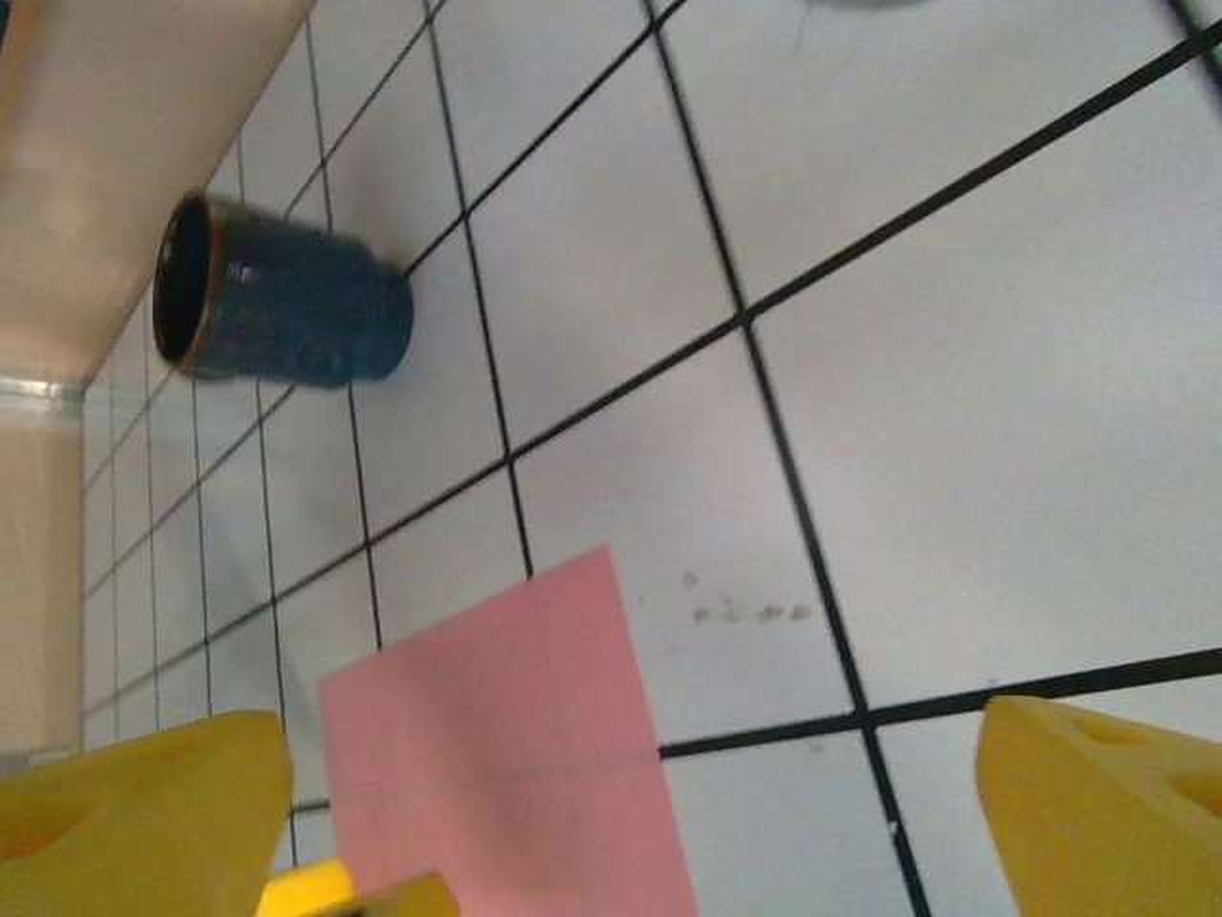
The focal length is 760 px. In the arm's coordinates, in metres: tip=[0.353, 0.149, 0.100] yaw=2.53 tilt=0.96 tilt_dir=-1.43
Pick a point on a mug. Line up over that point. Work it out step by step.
Mug: at (289, 291)
Spot straight below the gripper: (927, 683)
Offset right in the image: about -0.186 m
Offset up in the image: about 0.127 m
Image right, in the arm's axes = (cos(yaw), sin(yaw)) = (cos(2.53), sin(2.53)) = (-0.819, 0.574)
Image up, in the arm's axes = (-sin(yaw), cos(yaw)) = (-0.574, -0.819)
Move = offset right * image right + offset up * image up = -0.186 * (-0.819, 0.574) + 0.127 * (-0.574, -0.819) = (0.079, -0.211) m
New position = tip + move = (0.353, 0.149) + (0.079, -0.211) = (0.432, -0.062) m
Distance to move = sqrt(0.079^2 + (-0.211)^2) = 0.225 m
Lined up to begin with (within 0.02 m)? 0.225 >= 0.02, so no
